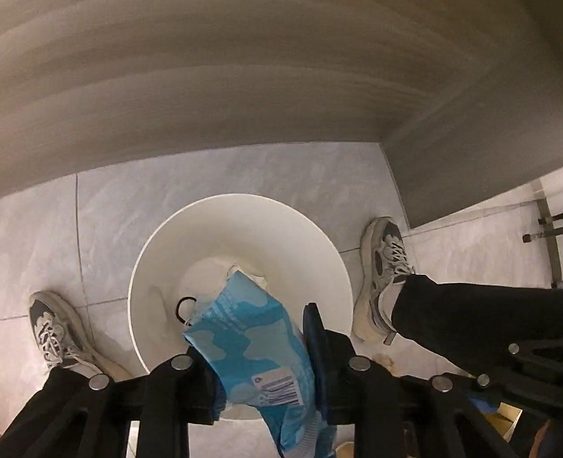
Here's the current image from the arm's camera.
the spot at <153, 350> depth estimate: 9.8 in
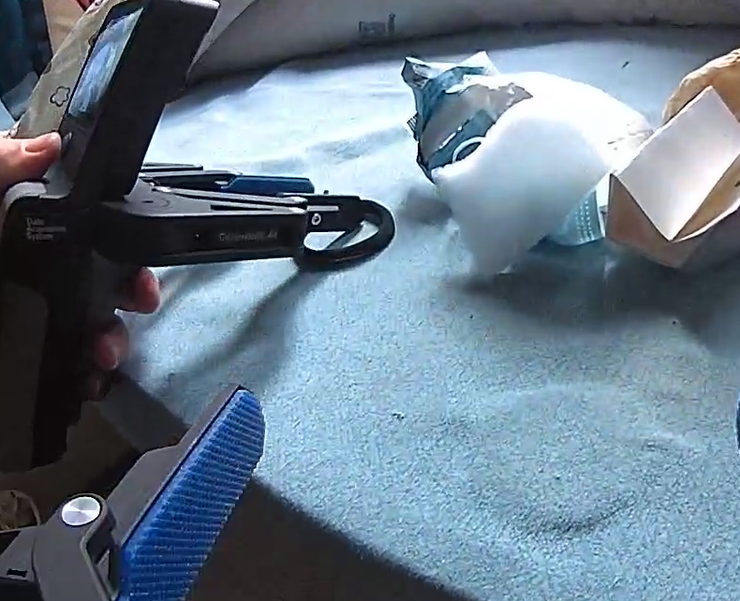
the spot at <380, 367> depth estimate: 8.6 in
